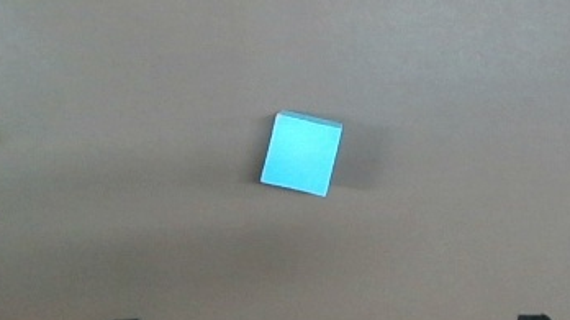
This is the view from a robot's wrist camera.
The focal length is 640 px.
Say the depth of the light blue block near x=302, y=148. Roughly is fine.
The depth is 22 in.
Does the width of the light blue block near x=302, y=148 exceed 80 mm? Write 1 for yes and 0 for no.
0
